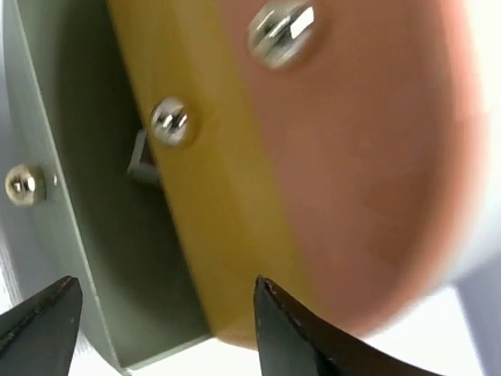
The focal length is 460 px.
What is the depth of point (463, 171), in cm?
12.3
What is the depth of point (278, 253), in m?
0.18
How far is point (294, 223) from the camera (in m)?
0.17
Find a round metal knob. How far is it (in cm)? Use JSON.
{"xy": [281, 29], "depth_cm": 14.1}
